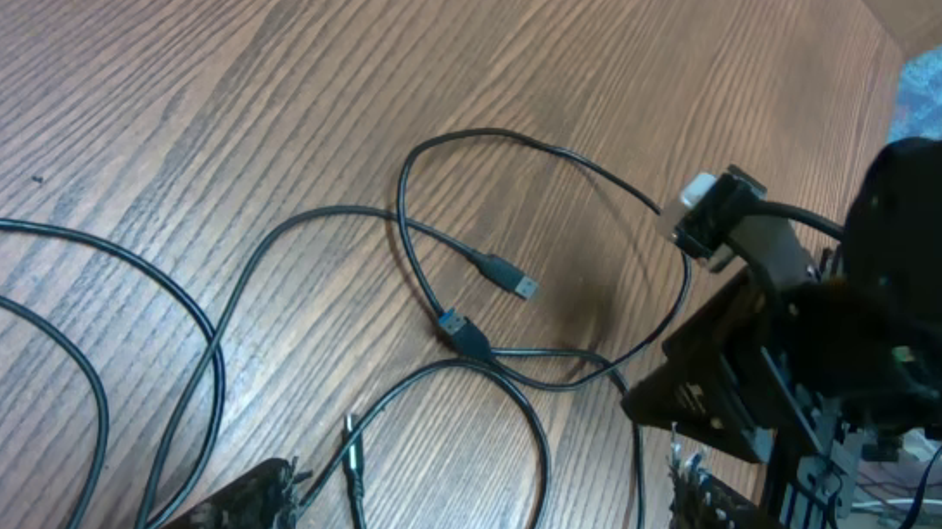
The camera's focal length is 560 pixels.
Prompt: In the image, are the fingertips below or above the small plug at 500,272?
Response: below

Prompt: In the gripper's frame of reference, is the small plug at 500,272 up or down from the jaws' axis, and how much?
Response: down 3 in

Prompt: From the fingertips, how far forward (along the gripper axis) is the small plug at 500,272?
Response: ~10 in

